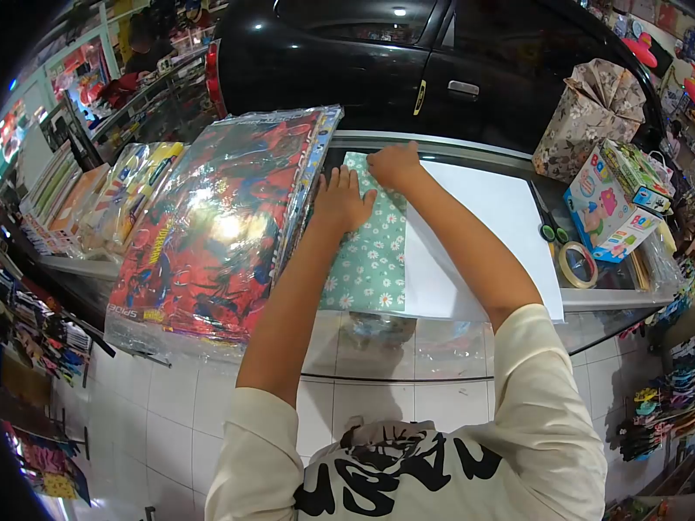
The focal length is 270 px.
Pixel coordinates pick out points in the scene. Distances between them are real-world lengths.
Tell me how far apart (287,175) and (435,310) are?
0.305 meters

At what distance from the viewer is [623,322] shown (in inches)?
17.16

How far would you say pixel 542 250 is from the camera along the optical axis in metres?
0.365

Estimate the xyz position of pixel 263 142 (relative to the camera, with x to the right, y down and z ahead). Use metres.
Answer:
(-0.174, -0.237, 0.483)

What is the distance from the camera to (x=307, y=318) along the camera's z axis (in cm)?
27.9

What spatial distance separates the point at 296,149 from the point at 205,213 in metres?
0.196

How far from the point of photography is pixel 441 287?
0.333 m

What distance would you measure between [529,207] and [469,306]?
0.852 feet

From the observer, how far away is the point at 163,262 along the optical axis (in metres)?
0.342

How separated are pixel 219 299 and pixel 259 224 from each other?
0.389ft

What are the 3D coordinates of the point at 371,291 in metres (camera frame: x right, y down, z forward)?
(0.029, 0.037, 0.314)

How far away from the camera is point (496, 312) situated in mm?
252

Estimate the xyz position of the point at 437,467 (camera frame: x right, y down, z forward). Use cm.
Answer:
(7.9, 19.6, 18.5)

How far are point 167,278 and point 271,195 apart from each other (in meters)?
0.203

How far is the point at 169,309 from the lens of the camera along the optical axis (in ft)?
0.987

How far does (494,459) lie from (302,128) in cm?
61.1

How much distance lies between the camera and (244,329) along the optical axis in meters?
0.287

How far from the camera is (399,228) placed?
1.273 feet
